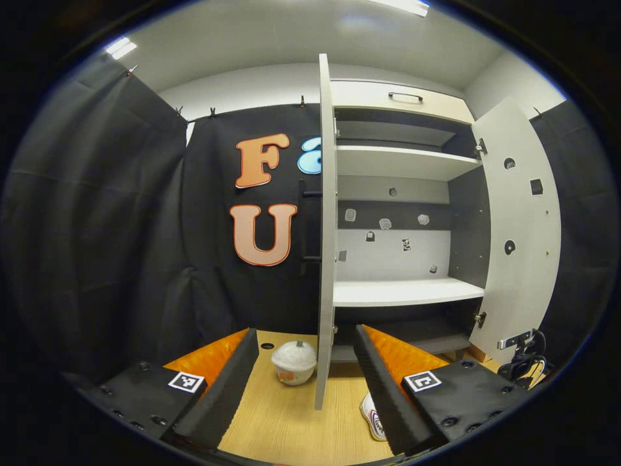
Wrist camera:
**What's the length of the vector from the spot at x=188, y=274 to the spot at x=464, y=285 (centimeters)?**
119.0cm

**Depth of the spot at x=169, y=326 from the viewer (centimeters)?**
70.7cm

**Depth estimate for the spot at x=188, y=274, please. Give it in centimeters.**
87.5cm

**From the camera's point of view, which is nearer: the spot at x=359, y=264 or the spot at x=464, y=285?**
The spot at x=464, y=285

